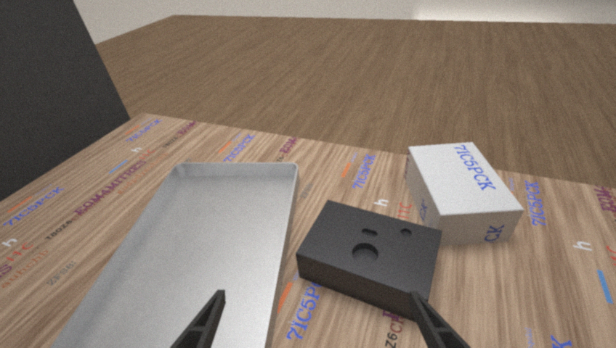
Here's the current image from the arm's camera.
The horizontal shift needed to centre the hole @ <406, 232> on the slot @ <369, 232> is 3.1 cm.
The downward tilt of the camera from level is 39°.
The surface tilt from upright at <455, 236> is 0°.
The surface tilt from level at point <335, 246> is 0°.
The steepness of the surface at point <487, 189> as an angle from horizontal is 0°.
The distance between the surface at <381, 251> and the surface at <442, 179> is 10.4 cm.
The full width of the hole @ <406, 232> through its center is 0.9 cm.
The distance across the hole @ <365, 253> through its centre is 2.1 cm.
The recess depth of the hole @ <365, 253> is 0.8 cm.
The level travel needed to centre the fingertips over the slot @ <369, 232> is 9.8 cm.
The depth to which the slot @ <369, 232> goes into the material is 0.5 cm.
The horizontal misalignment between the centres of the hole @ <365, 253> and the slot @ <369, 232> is 2.2 cm.
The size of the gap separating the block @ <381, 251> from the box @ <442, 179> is 0.9 cm.
